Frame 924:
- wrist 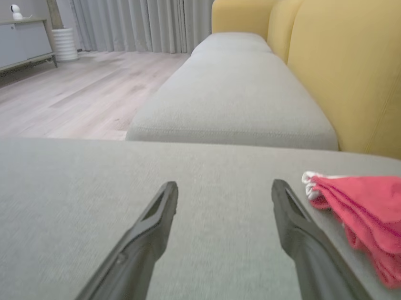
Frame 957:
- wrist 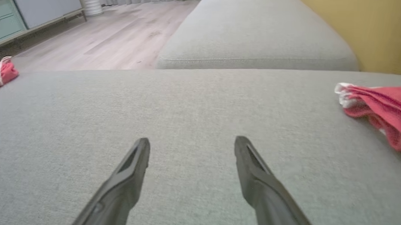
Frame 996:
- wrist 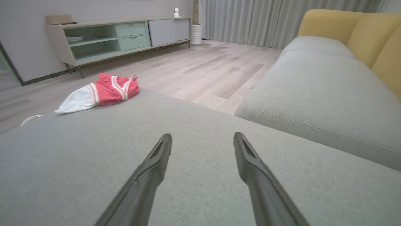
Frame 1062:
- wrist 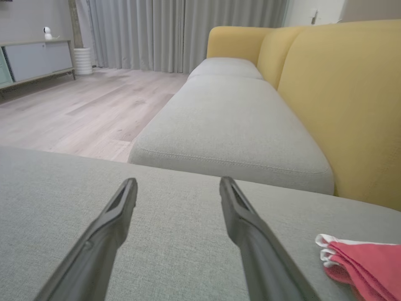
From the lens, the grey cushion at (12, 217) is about 24.9 cm away.
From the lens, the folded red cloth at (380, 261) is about 22.3 cm away.
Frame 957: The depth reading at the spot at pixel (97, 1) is 302.0 cm.
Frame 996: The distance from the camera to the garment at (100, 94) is 41.9 cm.
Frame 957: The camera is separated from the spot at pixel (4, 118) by 32.1 cm.
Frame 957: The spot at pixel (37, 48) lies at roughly 199.2 cm from the camera.
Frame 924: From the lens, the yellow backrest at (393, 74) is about 44.5 cm away.
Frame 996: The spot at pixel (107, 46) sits 194.6 cm from the camera.
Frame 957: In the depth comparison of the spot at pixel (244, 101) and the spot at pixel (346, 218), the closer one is the spot at pixel (346, 218).
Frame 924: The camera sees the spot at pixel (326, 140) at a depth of 56.1 cm.
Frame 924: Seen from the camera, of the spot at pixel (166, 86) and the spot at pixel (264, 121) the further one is the spot at pixel (166, 86).
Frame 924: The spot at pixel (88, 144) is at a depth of 45.3 cm.
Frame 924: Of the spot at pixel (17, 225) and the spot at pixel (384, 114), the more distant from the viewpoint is the spot at pixel (384, 114).
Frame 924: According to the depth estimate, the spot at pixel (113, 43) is 374.2 cm from the camera.
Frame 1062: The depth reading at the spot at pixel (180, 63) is 352.6 cm.
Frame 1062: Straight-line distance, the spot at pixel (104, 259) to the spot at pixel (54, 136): 153.1 cm.
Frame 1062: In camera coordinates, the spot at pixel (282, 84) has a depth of 135.7 cm.
